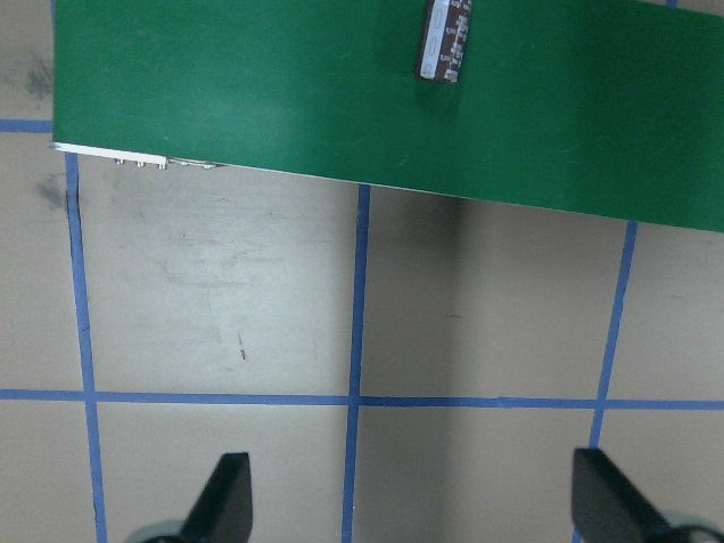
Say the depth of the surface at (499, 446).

0.524m

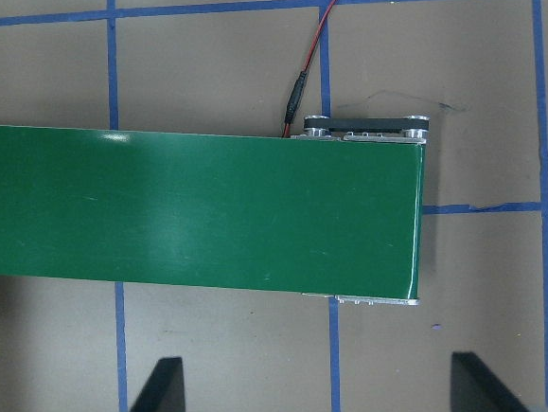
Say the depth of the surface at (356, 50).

0.489m

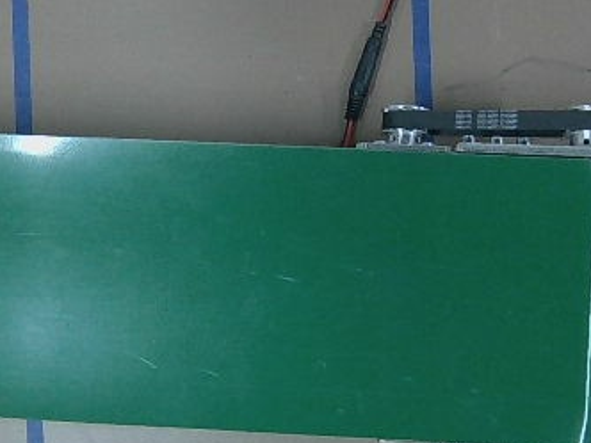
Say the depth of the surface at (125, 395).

0.440m

